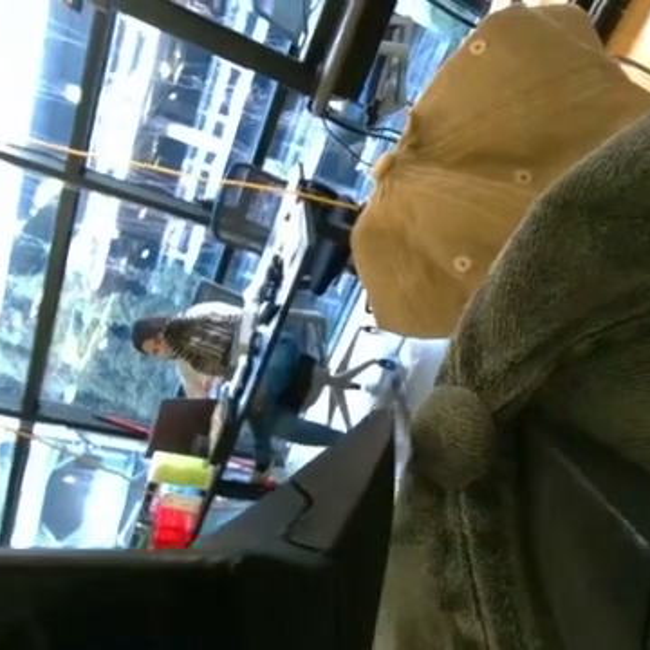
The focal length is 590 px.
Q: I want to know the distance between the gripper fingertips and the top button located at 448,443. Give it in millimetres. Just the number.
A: 12
